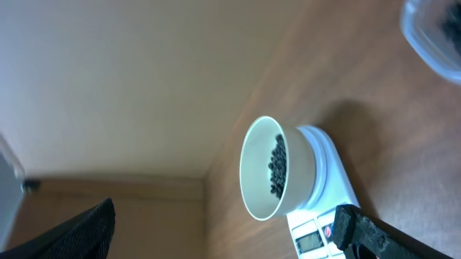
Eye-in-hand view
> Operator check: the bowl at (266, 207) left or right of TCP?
Right.
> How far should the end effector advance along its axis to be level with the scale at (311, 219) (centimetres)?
20.4cm.
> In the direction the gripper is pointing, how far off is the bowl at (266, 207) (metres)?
0.236m.
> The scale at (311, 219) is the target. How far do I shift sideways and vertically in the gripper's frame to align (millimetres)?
130mm to the right, 212mm down.
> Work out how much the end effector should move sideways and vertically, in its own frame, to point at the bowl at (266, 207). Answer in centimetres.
6.5cm to the right, 21.7cm down.
